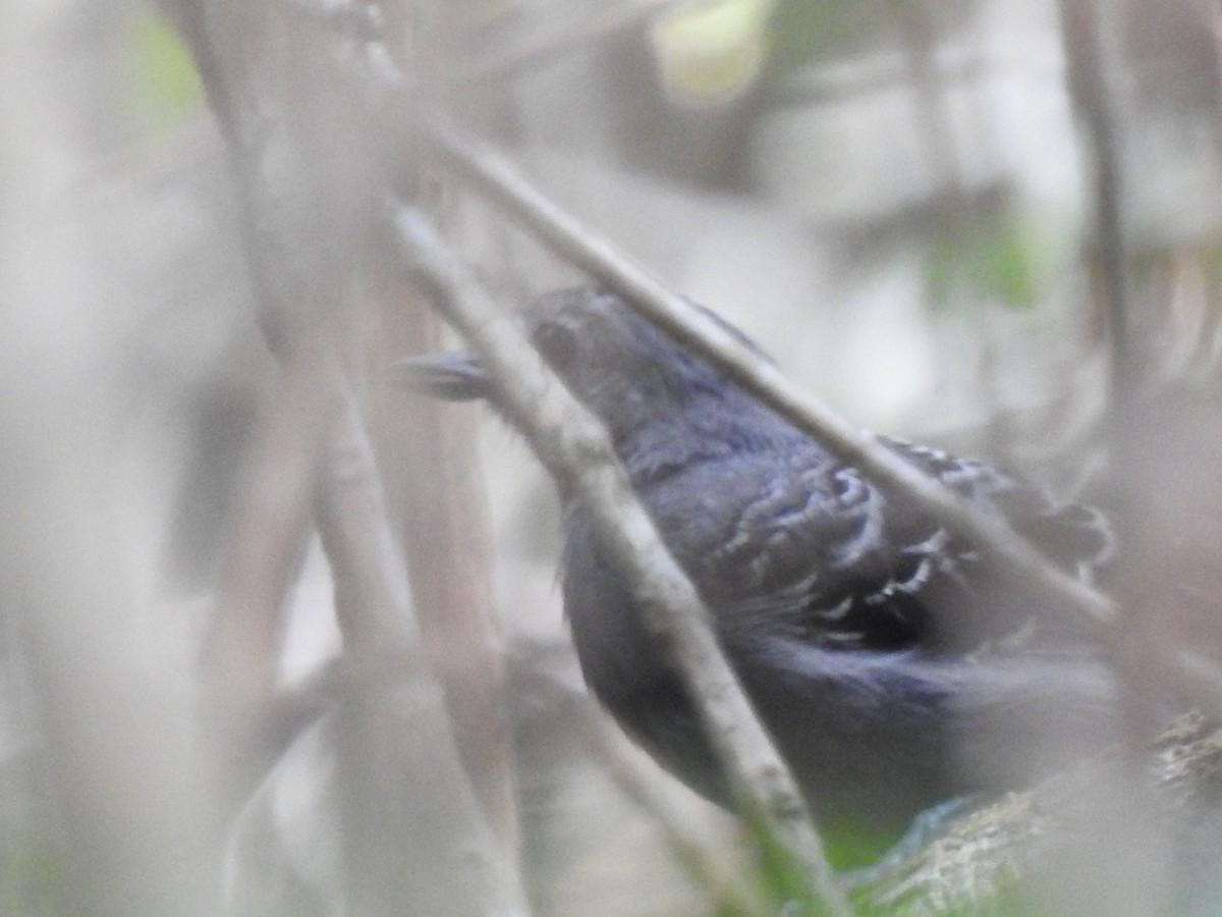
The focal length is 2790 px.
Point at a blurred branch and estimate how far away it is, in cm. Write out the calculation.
Pixel: (760, 375)
Edge pixels: (428, 136), (1107, 619)
Apparent size = sqrt((1107 - 428)^2 + (619 - 136)^2) = 833 px
True size: about 10.7 cm
Depth = focal length * true size / apparent size = 2790 * 10.7 / 833 = 35.8 cm
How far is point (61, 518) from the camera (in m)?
0.298
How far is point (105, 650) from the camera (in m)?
0.298
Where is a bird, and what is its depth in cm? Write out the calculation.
Pixel: (812, 589)
Edge pixels: (426, 355), (1065, 760)
Apparent size = sqrt((1065 - 426)^2 + (760 - 355)^2) = 757 px
True size: about 12.2 cm
Depth = focal length * true size / apparent size = 2790 * 12.2 / 757 = 45.0 cm
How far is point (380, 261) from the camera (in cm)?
37.0
